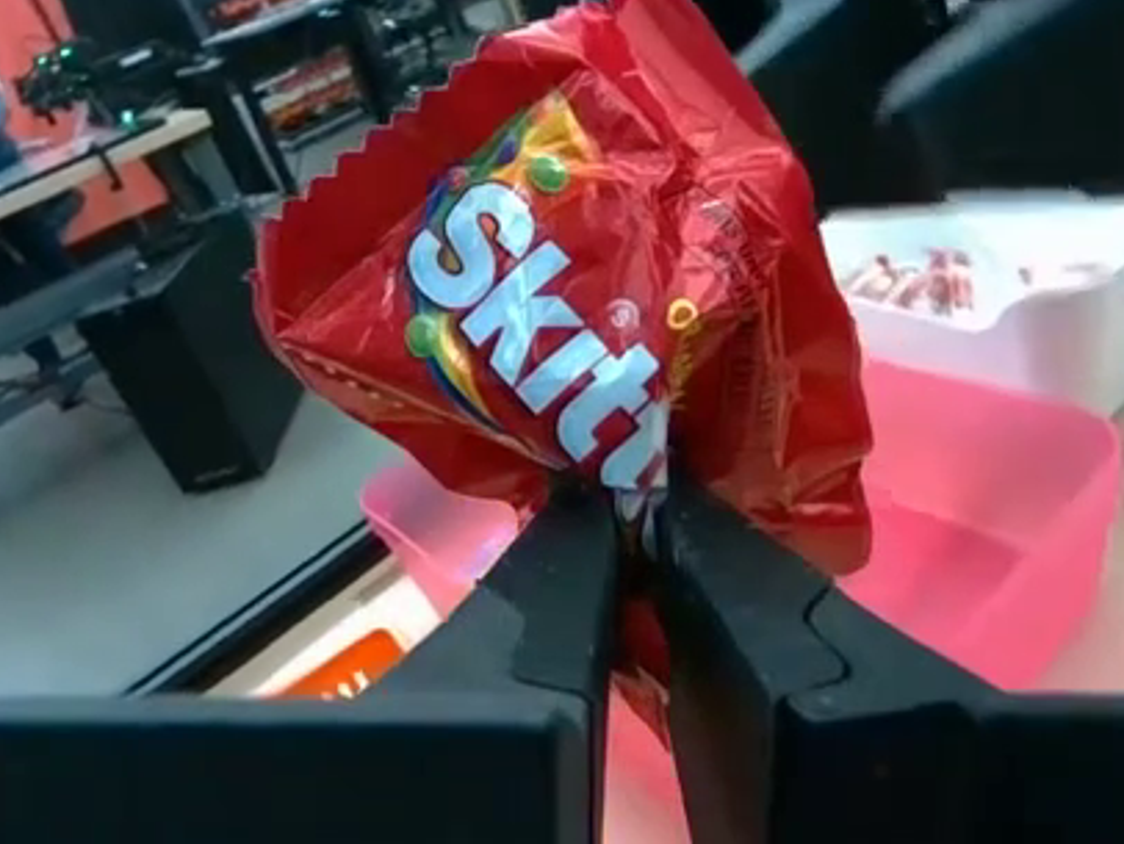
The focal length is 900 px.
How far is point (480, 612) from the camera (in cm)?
7.0
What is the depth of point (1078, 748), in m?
0.035
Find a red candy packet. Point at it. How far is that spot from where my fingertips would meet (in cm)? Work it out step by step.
Where the fingertips would meet: pixel (628, 511), depth ≈ 11.0 cm
Red candy packet: pixel (579, 264), depth ≈ 9.7 cm
Forward = object depth − fingertip depth = 9.7 − 11.0 = -1.3 cm
Right of the fingertips ≈ -0.6 cm
Down from the fingertips ≈ -2.9 cm
Distance = √(forward² + right² + down²) = √((-1.3)² + (-0.6)² + (-2.9)²) = 3.2 cm
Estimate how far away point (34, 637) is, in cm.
212.9
